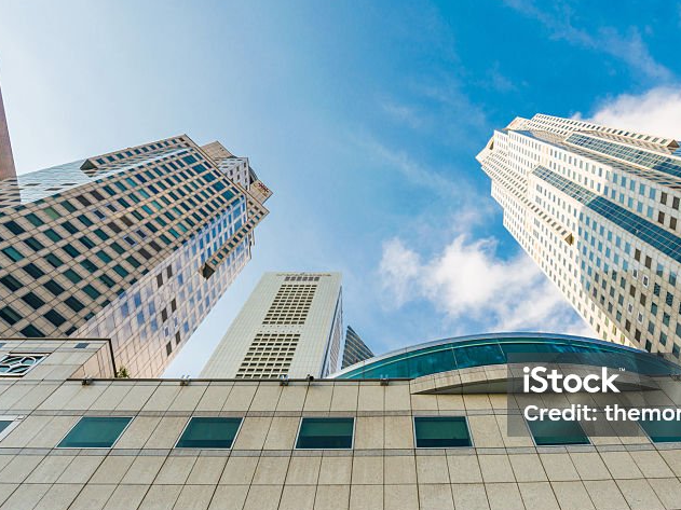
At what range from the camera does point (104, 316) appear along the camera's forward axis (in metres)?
49.5

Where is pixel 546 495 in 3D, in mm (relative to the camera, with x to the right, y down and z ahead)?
(6670, 7769, 13149)

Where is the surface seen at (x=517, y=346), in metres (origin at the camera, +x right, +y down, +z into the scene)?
(10.69, 5.54, 25.04)

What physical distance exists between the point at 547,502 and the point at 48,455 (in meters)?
17.4

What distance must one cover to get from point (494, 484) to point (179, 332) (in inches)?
2433

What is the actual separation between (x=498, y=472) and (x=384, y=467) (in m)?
3.91

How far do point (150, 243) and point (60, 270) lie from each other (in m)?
15.2

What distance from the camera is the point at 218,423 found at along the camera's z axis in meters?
18.2

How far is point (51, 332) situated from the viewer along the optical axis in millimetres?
44317

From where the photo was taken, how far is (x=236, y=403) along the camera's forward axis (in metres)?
19.1

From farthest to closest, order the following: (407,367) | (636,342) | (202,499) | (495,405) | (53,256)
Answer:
1. (636,342)
2. (53,256)
3. (407,367)
4. (495,405)
5. (202,499)

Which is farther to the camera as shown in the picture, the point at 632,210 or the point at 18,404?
the point at 632,210

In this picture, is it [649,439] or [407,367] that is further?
[407,367]

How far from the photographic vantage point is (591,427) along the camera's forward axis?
1568 centimetres

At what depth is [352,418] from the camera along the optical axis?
17.7m

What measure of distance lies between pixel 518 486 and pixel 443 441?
126 inches

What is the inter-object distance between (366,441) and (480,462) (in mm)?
4250

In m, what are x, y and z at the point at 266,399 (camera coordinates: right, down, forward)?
(-2.97, 6.17, 19.06)

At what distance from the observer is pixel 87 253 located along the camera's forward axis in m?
55.2

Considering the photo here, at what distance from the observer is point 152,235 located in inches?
2632

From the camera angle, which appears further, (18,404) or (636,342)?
(636,342)

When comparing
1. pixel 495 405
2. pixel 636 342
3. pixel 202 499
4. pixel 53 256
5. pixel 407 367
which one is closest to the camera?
pixel 202 499

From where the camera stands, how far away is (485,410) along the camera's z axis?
17204 millimetres
